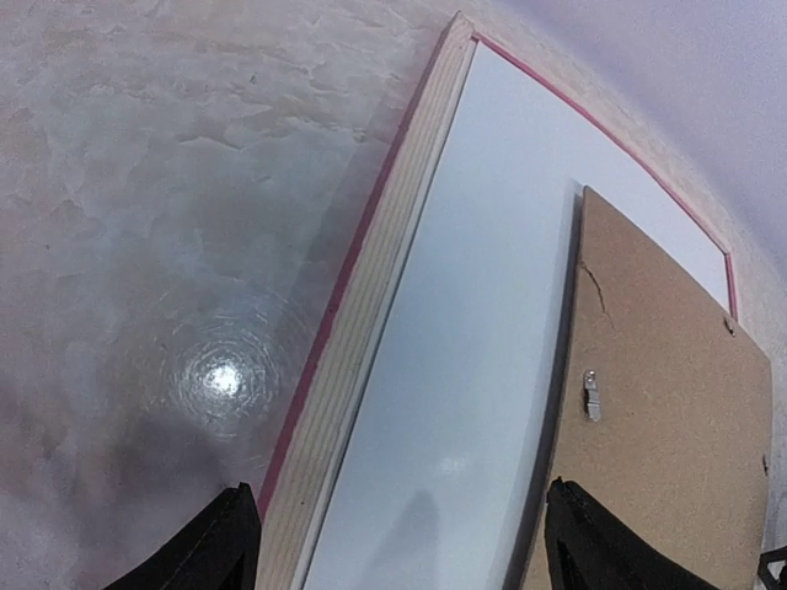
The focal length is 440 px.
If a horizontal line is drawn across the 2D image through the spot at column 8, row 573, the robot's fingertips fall above it.
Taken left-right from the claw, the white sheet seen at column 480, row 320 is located 4 cm right.
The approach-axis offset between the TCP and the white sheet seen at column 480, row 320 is 10 cm.
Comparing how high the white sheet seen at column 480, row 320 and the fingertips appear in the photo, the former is higher.
